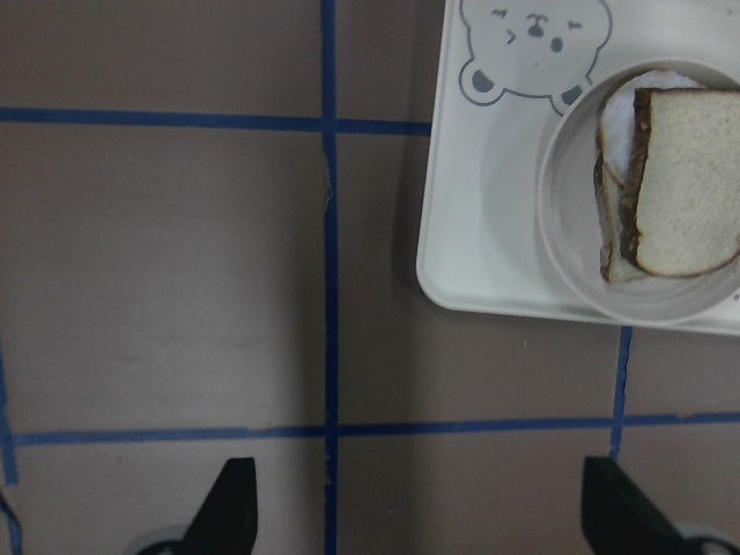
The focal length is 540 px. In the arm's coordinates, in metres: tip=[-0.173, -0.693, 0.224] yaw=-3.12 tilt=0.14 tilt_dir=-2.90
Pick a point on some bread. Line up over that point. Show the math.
Bread: at (679, 207)
Where the gripper would land: (345, 327)
Error right in the image ≈ 0.233 m
Error up in the image ≈ 0.086 m
Image right, in the arm's axes = (cos(yaw), sin(yaw)) = (cos(-3.12), sin(-3.12)) = (-1.000, -0.022)
Image up, in the arm's axes = (-sin(yaw), cos(yaw)) = (0.022, -1.000)
Move = error right × image right + error up × image up = 0.233 × (-1.000, -0.022) + 0.086 × (0.022, -1.000) = (-0.231, -0.091) m
New position = tip + move = (-0.173, -0.693) + (-0.231, -0.091) = (-0.404, -0.784) m
Length of the move = √((-0.231)² + (-0.091)²) = 0.248 m
Lined up before the move (within 0.02 m)? 0.248 ≥ 0.02, so no
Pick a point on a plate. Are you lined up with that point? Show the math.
Plate: at (651, 301)
Where the gripper would land: (345, 327)
Error right in the image ≈ 0.246 m
Error up in the image ≈ 0.014 m
Image right, in the arm's axes = (cos(yaw), sin(yaw)) = (cos(-3.12), sin(-3.12)) = (-1.000, -0.022)
Image up, in the arm's axes = (-sin(yaw), cos(yaw)) = (0.022, -1.000)
Move = error right × image right + error up × image up = 0.246 × (-1.000, -0.022) + 0.014 × (0.022, -1.000) = (-0.246, -0.019) m
New position = tip + move = (-0.173, -0.693) + (-0.246, -0.019) = (-0.419, -0.712) m
Length of the move = √((-0.246)² + (-0.019)²) = 0.247 m
Lined up (within 0.02 m)? 0.247 ≥ 0.02, so no
